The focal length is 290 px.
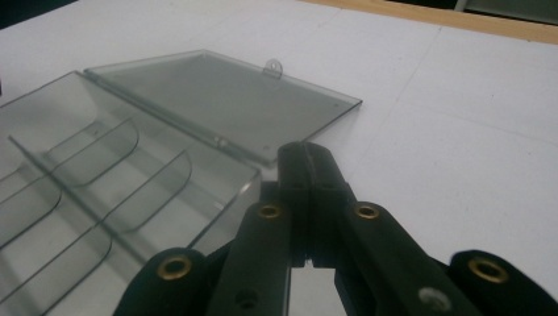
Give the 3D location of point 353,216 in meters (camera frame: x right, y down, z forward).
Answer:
(0.018, 0.014, 0.069)

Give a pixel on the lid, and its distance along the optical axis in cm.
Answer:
(216, 99), 25.1 cm

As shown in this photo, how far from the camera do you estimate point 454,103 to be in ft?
0.749

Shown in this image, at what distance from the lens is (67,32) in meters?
0.368

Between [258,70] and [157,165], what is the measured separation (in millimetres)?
136

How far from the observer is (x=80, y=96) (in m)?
0.267

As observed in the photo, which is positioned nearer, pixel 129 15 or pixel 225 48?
pixel 225 48

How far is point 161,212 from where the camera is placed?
0.176 meters

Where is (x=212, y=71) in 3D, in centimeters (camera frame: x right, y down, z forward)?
(-6.5, -8.5, 28.2)

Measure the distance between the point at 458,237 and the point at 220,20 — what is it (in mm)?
348

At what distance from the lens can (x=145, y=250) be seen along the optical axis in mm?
160

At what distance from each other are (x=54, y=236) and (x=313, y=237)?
171mm

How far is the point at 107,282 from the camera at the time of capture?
149 millimetres

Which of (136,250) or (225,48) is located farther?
(225,48)

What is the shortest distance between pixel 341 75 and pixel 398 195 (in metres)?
0.134

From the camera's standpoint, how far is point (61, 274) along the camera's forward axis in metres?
0.153

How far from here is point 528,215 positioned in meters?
0.161

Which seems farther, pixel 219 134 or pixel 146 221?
pixel 219 134
